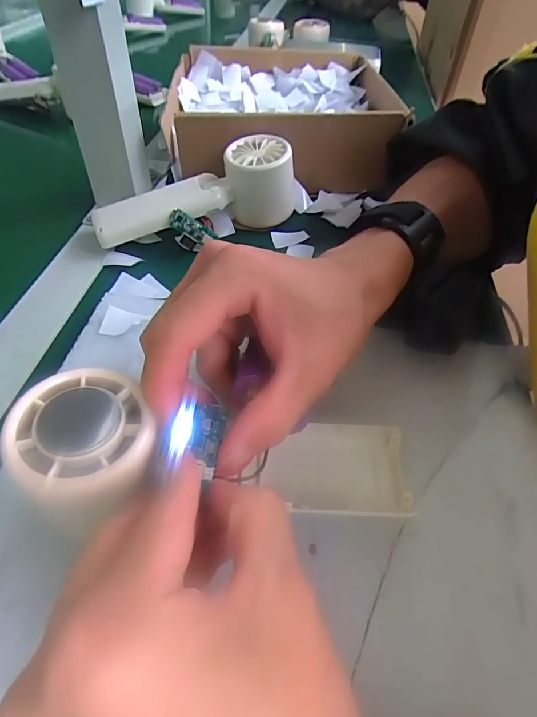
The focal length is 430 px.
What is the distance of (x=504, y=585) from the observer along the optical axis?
178 mm

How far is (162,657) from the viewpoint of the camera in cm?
8.8

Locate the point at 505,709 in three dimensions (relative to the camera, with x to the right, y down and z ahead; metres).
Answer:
(0.086, 0.128, 0.155)

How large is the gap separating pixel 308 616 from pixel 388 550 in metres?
0.093

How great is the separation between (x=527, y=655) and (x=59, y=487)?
188mm

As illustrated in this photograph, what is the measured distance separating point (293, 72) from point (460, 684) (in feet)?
1.797

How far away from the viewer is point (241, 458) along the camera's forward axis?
165 mm

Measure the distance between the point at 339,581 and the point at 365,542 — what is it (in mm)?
22

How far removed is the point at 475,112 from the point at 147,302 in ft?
0.854

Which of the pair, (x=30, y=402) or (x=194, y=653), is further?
(x=30, y=402)

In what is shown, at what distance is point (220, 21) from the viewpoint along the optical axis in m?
1.265

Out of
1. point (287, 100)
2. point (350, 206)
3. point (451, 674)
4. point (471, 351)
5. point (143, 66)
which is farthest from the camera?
point (143, 66)

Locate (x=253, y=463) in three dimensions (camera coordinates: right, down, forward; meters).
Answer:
(-0.006, 0.042, 0.171)

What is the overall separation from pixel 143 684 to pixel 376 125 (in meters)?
0.405

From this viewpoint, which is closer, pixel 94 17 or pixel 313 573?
pixel 313 573

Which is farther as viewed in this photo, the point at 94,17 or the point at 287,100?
the point at 287,100

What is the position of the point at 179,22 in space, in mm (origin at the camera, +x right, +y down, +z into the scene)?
(-200, -756, 960)

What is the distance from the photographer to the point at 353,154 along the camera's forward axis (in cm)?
39.1

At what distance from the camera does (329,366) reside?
0.568ft

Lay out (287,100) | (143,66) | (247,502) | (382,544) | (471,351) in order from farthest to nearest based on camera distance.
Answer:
(143,66) → (287,100) → (471,351) → (382,544) → (247,502)

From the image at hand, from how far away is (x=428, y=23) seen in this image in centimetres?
84.0

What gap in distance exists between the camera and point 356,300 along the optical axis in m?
0.199

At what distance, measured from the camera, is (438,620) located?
6.78 inches
